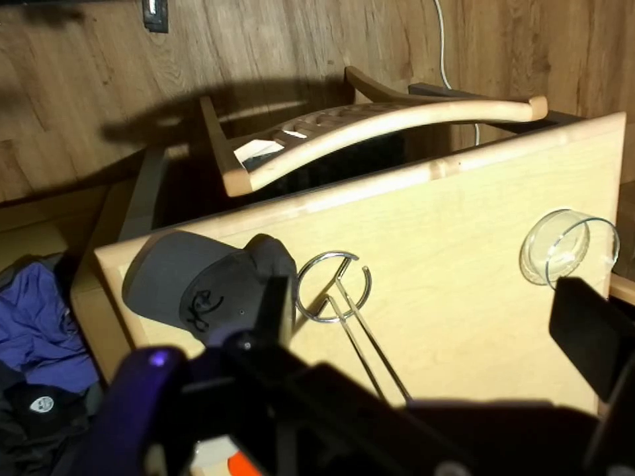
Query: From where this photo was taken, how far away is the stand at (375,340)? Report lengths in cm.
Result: around 87.0 centimetres
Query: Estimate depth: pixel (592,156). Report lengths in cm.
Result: around 85.9 centimetres
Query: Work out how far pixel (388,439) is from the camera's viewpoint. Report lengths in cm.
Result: around 7.6 centimetres
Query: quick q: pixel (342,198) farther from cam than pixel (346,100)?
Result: nope
